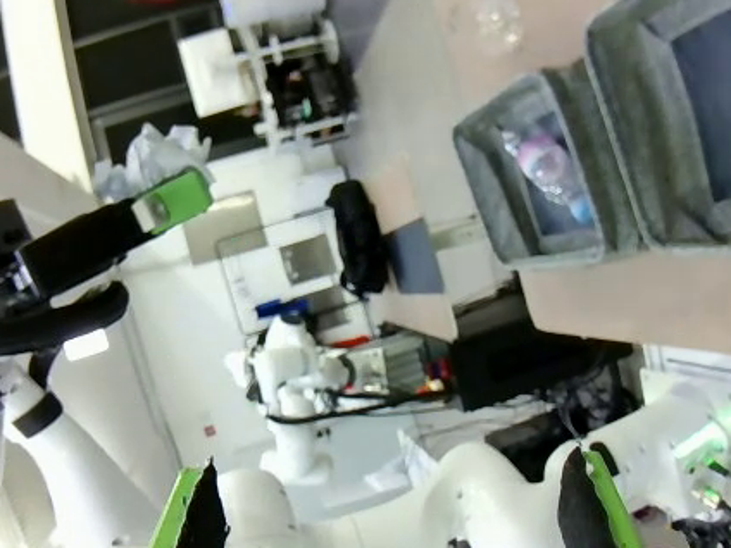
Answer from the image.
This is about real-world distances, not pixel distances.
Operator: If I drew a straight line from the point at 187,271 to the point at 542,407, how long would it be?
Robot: I get 377.8 centimetres.
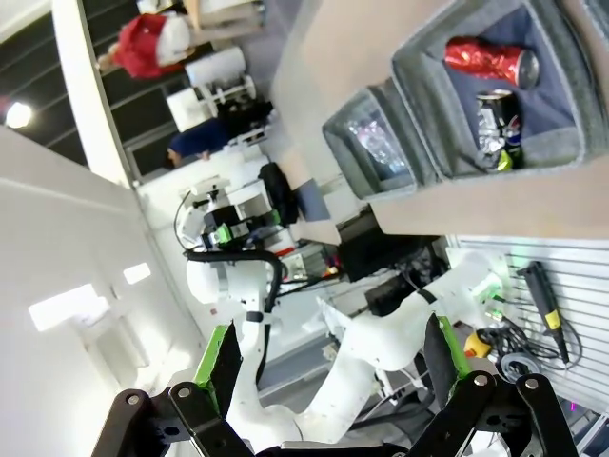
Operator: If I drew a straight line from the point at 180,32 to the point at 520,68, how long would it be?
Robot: I get 329.2 centimetres.
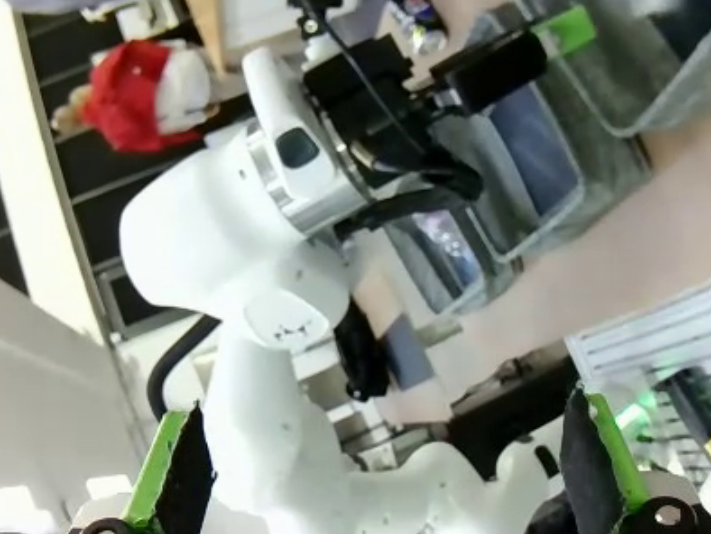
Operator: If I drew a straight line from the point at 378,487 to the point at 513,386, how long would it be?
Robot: I get 142.2 centimetres.
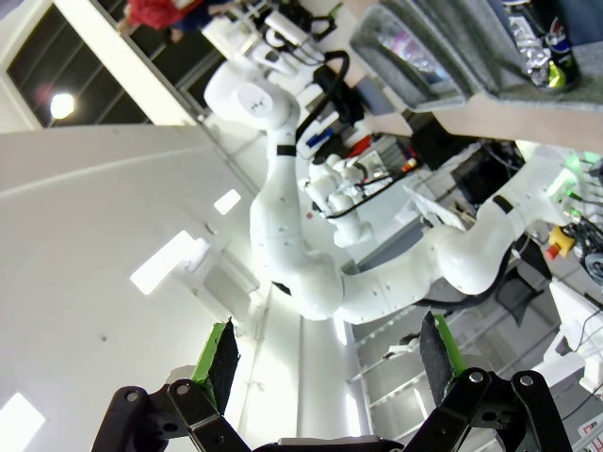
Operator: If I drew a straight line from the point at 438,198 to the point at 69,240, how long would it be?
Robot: I get 285.2 centimetres.
